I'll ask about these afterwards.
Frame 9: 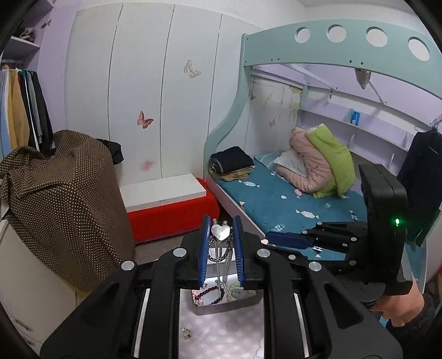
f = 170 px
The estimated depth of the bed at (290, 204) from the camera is 1111 mm.
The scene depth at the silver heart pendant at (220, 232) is 121 mm.
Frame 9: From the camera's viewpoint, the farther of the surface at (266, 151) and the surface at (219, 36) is the surface at (266, 151).
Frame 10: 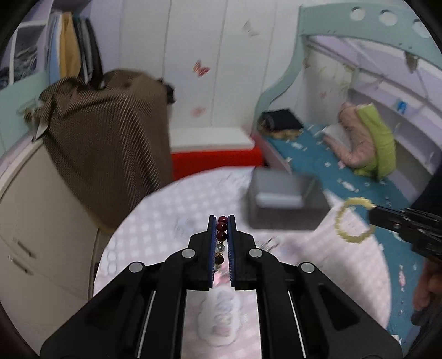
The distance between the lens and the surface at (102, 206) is 692 mm.
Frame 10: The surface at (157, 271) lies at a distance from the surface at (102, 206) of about 842 mm.
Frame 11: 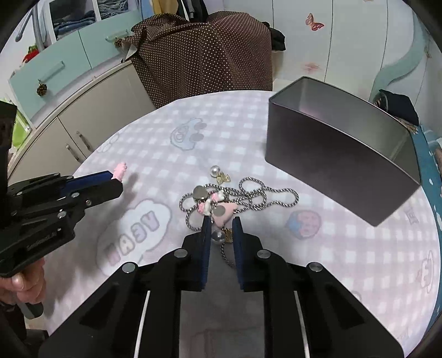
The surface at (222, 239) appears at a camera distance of 125 mm.
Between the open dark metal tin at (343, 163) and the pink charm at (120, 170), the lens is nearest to the open dark metal tin.
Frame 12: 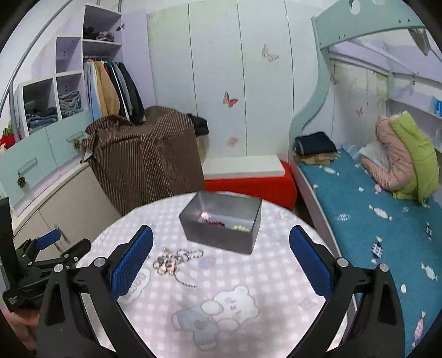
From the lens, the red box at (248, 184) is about 1216 mm away.
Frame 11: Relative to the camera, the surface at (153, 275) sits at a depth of 61 mm.
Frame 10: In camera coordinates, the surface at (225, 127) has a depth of 1403 mm.
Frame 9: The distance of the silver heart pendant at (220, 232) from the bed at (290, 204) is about 1112 mm.
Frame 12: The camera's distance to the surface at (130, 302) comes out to 211 mm.
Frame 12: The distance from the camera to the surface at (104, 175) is 835 mm.
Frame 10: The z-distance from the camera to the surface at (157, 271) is 72 mm.
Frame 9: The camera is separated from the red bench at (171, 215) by 1144 mm.
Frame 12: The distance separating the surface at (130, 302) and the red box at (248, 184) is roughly 1084 mm.
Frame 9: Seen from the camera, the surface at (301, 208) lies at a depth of 1079 mm.
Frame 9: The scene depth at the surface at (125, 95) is 933 mm.
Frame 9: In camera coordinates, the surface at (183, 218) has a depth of 1201 mm.
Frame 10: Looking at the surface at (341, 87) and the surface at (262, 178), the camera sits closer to the surface at (262, 178).
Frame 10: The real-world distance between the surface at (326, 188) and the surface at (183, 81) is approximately 1204 mm.
